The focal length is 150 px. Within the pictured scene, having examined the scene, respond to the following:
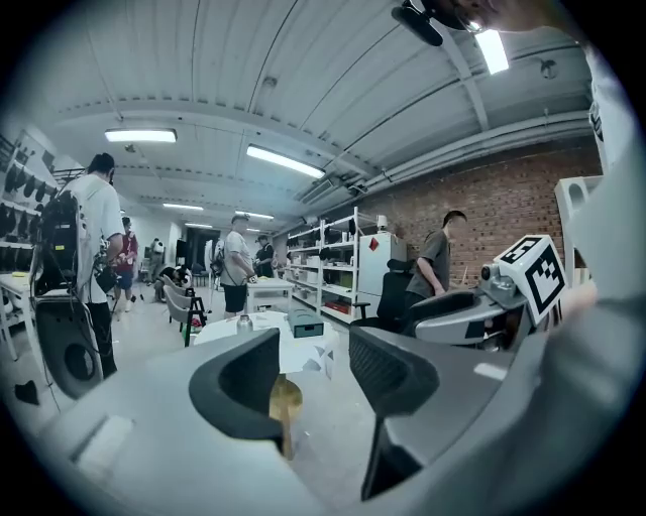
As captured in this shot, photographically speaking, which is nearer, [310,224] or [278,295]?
[278,295]

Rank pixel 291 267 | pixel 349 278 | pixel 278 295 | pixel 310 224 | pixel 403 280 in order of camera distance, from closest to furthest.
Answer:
pixel 403 280 → pixel 278 295 → pixel 349 278 → pixel 310 224 → pixel 291 267

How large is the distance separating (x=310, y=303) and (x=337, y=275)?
914 mm

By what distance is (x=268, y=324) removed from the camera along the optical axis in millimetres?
810

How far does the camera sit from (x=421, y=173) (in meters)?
1.940

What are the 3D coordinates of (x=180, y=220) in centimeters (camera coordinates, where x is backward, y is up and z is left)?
(-431.0, 126.2, 506.0)

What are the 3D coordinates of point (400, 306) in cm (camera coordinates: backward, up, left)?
(-157.0, -60.3, -93.3)

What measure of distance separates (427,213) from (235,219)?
2.789 m

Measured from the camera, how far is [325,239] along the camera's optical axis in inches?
124.57

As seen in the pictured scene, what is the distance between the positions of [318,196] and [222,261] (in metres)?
2.471

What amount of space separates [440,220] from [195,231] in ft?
22.730

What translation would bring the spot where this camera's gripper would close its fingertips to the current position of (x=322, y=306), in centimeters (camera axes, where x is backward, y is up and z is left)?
(-292.2, -103.1, -6.3)

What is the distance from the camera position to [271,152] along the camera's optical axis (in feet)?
5.842

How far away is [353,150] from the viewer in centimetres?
220.1

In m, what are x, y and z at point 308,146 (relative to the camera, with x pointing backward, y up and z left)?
(-1.898, 1.553, 0.152)

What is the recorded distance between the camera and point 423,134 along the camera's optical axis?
1598 millimetres

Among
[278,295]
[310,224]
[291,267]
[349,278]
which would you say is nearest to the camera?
[278,295]

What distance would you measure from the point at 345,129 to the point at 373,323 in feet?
8.486

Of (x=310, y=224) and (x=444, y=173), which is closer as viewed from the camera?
(x=444, y=173)

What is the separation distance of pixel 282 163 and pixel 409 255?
2.437 metres

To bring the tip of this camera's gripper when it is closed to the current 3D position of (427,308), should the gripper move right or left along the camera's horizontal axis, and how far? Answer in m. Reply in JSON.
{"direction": "right", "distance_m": 0.144}

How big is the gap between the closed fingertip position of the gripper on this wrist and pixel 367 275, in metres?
2.175

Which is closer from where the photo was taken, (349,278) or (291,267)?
(349,278)

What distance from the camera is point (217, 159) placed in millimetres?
2275

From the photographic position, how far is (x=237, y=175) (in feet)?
9.609

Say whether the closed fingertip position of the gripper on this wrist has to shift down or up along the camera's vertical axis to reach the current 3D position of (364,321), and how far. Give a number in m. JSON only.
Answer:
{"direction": "down", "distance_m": 0.738}

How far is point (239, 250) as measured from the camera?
1.715m
